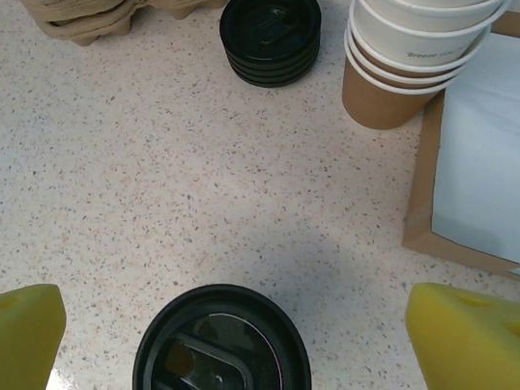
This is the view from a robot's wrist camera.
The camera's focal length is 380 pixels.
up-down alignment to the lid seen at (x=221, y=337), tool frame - 9 cm down
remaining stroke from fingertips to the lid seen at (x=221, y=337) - 6 cm
